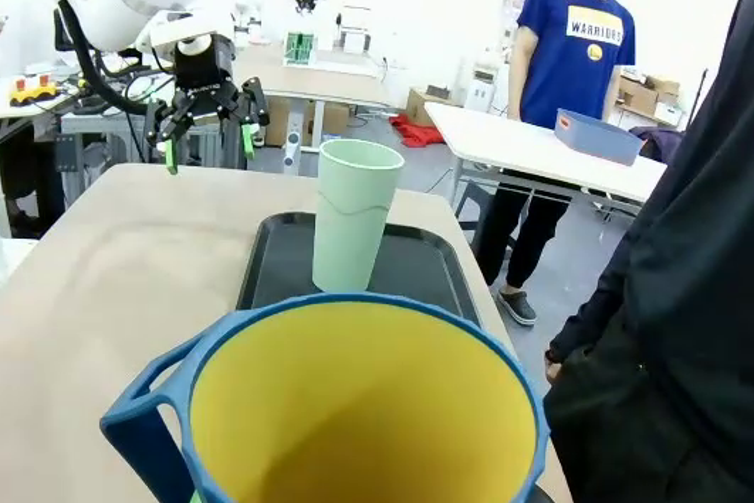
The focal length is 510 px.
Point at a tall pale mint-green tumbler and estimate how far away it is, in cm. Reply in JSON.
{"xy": [357, 169], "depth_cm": 47.4}
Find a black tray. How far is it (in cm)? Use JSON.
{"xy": [416, 266], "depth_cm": 65.8}
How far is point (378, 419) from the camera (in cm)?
14.1
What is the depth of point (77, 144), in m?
1.557
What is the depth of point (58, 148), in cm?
152.1
